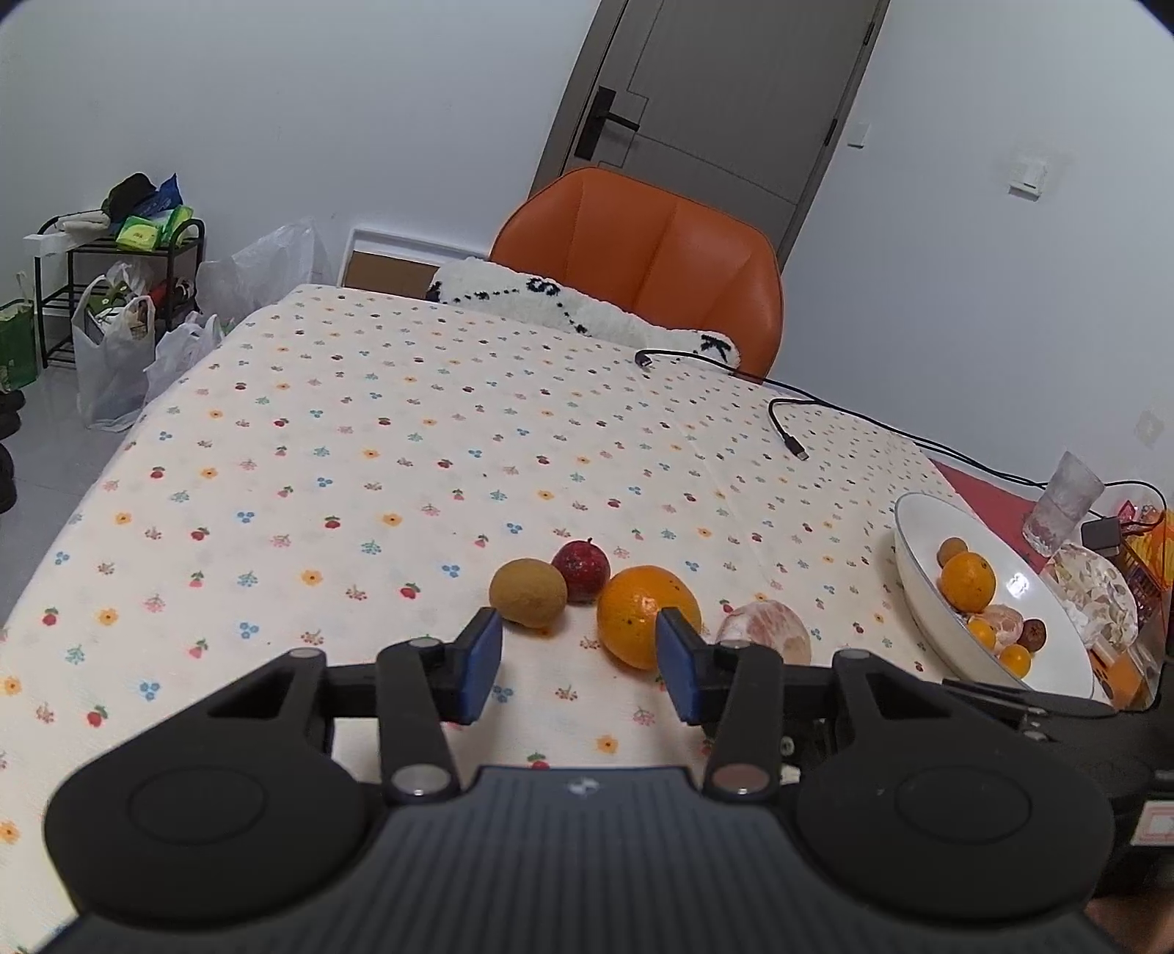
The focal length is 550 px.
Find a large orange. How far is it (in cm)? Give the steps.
Position in the image: (629, 604)
Edge pixels: (604, 646), (683, 582)
Span in the image = √((683 - 604)² + (646 - 582)²) = 102 px
Actual span ≈ 3.7 cm
Depth = focal length × actual span / span in the image = 550 × 3.7 / 102 = 20.0 cm
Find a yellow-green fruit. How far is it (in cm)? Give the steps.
Position in the image: (527, 591)
Edge pixels: (492, 578), (564, 605)
Span in the image = √((564 - 492)² + (605 - 578)²) = 77 px
Actual span ≈ 2.7 cm
Depth = focal length × actual span / span in the image = 550 × 2.7 / 77 = 19.3 cm
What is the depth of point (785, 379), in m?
1.593
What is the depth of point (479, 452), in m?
0.281
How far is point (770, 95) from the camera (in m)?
1.310
